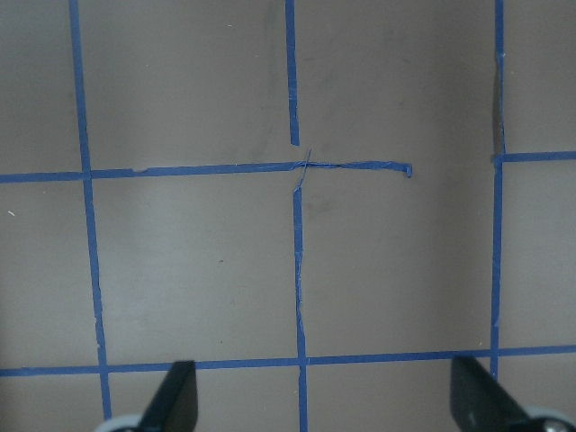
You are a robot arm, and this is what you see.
Pixel (194, 23) to pixel (157, 111), how far, in centimetres?
=> About 10.7 centimetres
pixel (380, 300) further than 20 centimetres from cam
(yes/no)
=> Yes
Depth reading at pixel (11, 102), in centimetres?
=> About 47.5 centimetres
Looking at this photo, what's the depth of pixel (157, 111), in centimetres?
=> About 48.0 centimetres
Tell me how far into the scene pixel (194, 23) sits, measured from the camera. Use centimetres.
=> About 46.9 centimetres
Please give distance of pixel (560, 51) from pixel (314, 281). Use centimetres.
=> About 39.0 centimetres
I'd like the distance from the camera to pixel (314, 281). Use centimetres.
=> About 50.6 centimetres
Calculate the distance from pixel (11, 102) to pixel (380, 300). Use centimetres.
=> About 49.1 centimetres
